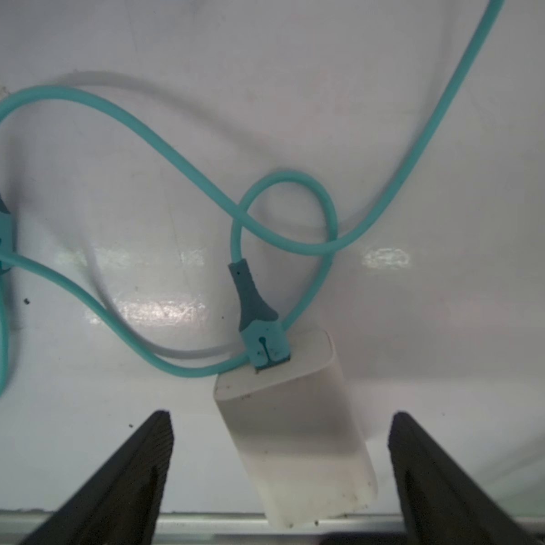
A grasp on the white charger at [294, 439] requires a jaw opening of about 0.043 m.
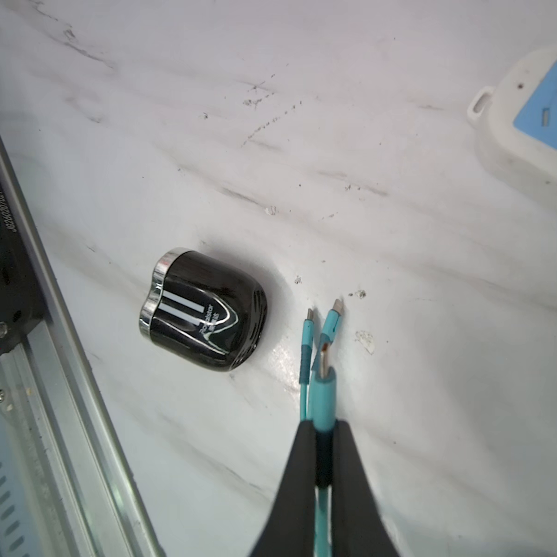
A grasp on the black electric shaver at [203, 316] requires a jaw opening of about 0.067 m.
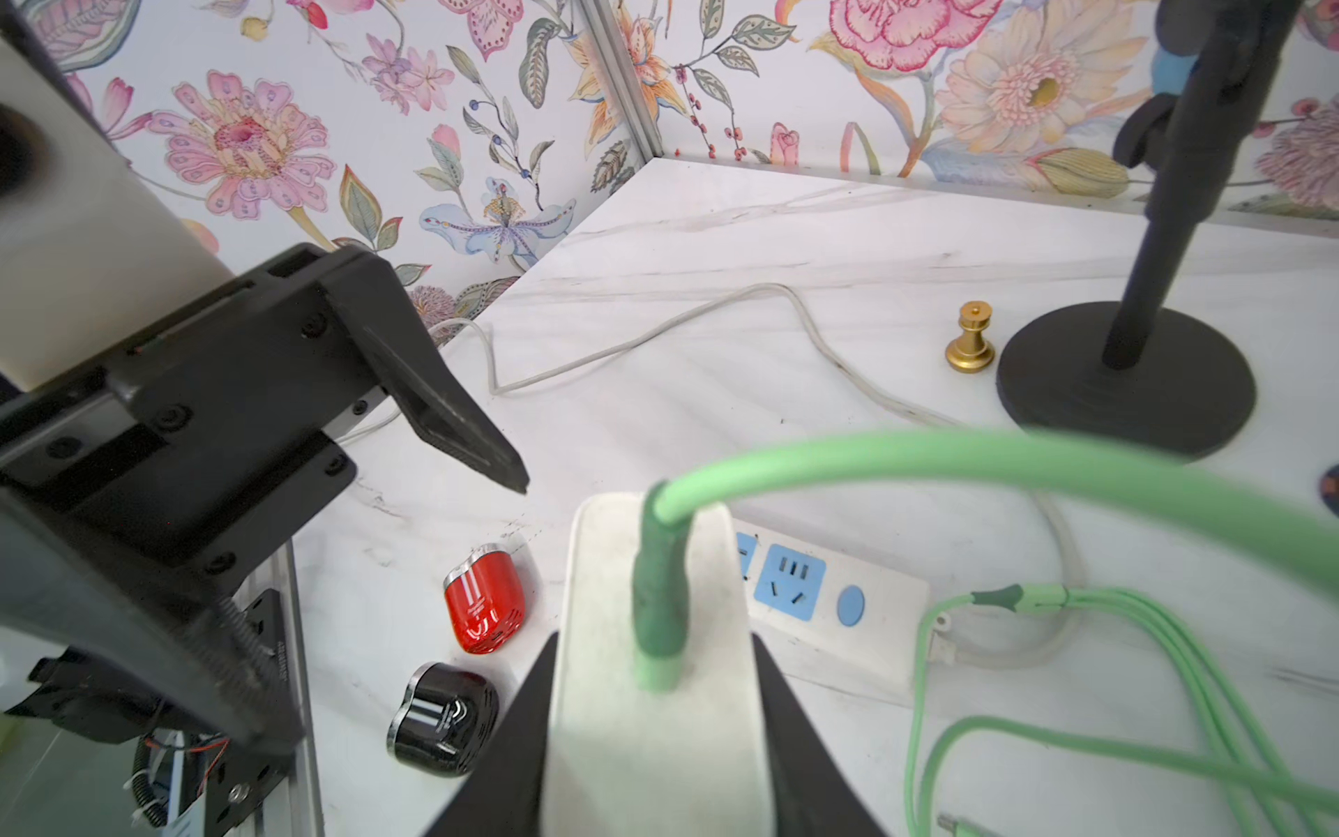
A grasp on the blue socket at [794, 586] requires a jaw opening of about 0.033 m.
